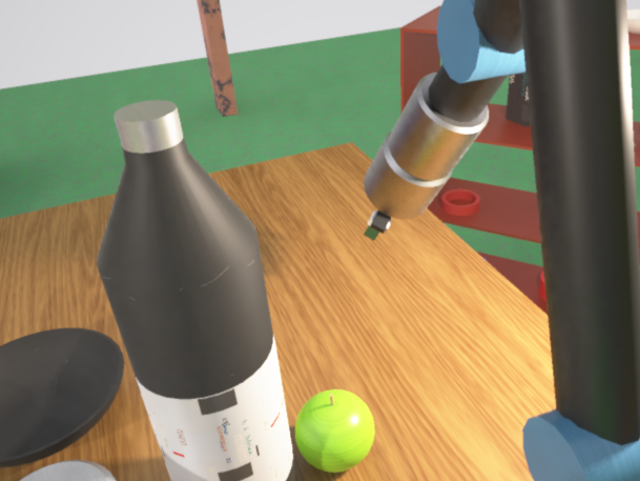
Distance (the bowl seen at column 26, row 398, the spot at pixel column 248, row 388) = 31.7 cm.
camera range to the bottle seen at column 194, row 316 = 31.5 cm.
the bowl seen at column 26, row 398 observed depth = 56.9 cm.
closest to lens, the spot at pixel column 213, row 223 or the spot at pixel column 47, row 461 = The spot at pixel column 213, row 223.
the spot at pixel column 404, row 68 depth beyond the spot at pixel column 540, row 443 = 97.3 cm.
the spot at pixel column 371, row 198 camera depth = 56.1 cm.
